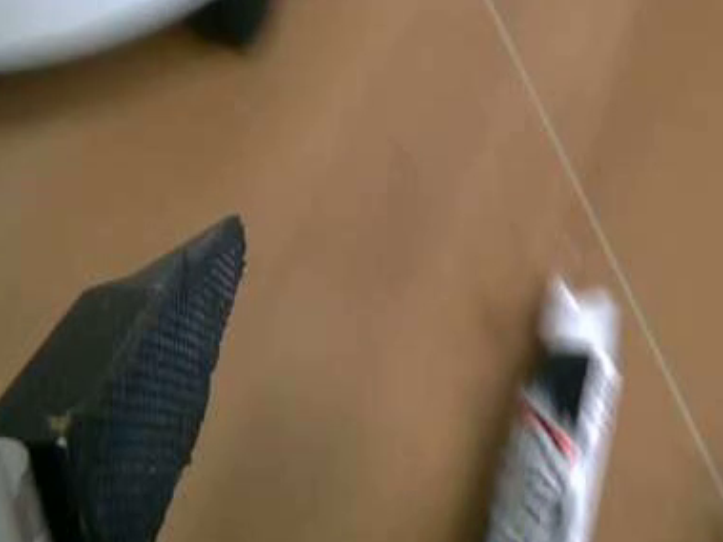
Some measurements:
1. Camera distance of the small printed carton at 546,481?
roughly 25 cm
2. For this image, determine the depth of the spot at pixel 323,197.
roughly 37 cm
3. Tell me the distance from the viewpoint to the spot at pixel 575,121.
roughly 38 cm
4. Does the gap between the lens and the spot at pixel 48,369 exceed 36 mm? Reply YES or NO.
YES
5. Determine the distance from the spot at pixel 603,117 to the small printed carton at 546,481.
roughly 21 cm
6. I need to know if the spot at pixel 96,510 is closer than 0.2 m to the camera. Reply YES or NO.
YES
